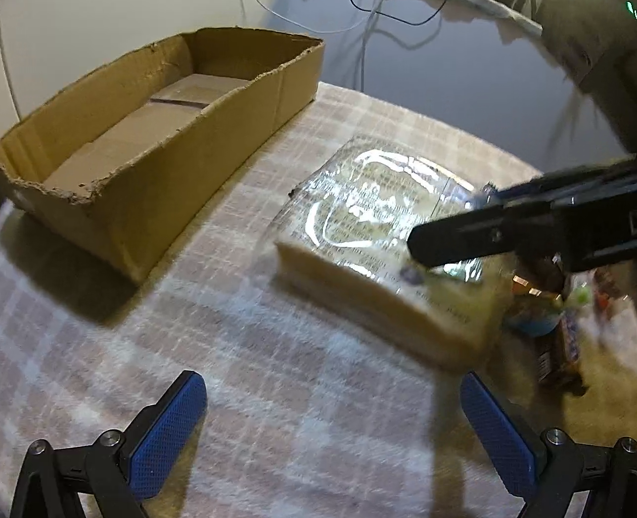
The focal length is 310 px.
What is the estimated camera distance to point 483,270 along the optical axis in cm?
11.9

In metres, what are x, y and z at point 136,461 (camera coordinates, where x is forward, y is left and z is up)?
(0.053, 0.046, -0.049)

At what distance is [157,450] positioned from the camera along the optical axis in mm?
63

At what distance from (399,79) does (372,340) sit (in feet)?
2.135

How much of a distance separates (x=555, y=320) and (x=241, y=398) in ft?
0.559

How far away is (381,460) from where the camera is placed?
0.097 metres

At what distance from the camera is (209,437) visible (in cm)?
9.4

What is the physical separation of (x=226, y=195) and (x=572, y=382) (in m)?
0.227

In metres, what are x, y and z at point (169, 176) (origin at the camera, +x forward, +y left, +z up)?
(0.118, 0.065, 0.036)

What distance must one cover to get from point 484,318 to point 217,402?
0.112 metres

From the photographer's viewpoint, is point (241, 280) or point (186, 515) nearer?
point (186, 515)

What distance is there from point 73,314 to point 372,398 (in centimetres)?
14.4

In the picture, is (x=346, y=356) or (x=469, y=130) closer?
(x=346, y=356)

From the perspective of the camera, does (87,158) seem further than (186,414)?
Yes

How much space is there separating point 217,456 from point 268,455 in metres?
0.019

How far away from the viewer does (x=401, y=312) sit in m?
0.115

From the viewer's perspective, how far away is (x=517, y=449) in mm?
55

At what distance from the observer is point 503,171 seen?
0.811ft

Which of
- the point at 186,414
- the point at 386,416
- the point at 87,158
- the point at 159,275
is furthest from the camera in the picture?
the point at 87,158

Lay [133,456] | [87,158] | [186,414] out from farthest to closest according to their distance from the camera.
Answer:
[87,158], [186,414], [133,456]

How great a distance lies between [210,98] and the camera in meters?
0.229

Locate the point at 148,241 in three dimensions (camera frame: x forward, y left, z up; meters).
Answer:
(0.121, 0.076, 0.009)

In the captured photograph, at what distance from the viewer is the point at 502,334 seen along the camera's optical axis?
140 mm
